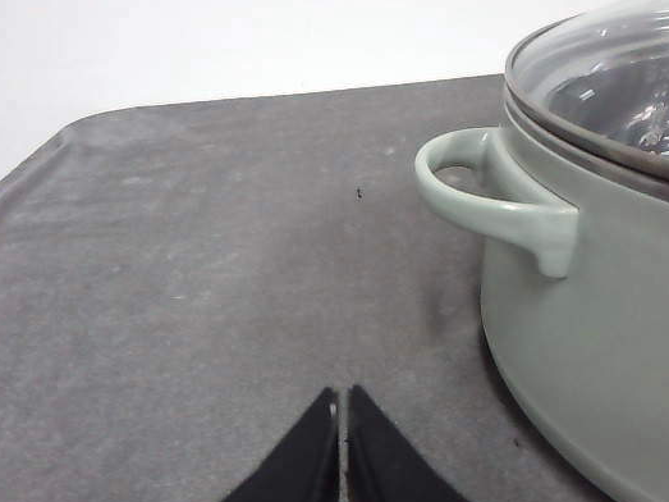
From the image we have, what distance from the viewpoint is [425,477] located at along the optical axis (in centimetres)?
8.8

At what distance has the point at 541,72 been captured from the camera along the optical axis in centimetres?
24.6

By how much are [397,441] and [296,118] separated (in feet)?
1.948

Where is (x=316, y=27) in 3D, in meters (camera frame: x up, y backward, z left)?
(0.262, -0.691, 0.021)

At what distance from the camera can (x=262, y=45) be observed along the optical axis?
70.3 cm

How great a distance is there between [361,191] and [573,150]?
319 mm

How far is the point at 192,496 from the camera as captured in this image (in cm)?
25.1

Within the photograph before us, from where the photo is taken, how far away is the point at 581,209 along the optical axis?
170 millimetres

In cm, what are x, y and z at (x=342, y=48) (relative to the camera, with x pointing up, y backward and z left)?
(24.3, -70.2, -0.9)

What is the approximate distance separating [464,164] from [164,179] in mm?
379

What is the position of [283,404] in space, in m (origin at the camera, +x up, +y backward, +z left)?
(-0.077, -0.290, 0.026)

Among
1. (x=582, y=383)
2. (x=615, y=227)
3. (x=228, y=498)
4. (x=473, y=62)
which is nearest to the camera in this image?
(x=228, y=498)

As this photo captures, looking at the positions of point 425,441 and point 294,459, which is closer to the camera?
point 294,459

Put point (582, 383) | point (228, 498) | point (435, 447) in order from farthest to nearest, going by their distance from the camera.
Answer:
point (435, 447), point (582, 383), point (228, 498)

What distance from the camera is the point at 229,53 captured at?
2.325 feet

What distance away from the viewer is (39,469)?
0.273 m

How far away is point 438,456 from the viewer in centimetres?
25.2

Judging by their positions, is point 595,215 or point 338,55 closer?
point 595,215

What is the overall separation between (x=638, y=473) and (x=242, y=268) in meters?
0.276

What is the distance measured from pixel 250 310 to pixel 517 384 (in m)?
0.176

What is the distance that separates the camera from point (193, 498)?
0.250 m

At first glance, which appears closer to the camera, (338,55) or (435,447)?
(435,447)

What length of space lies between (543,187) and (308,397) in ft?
0.537
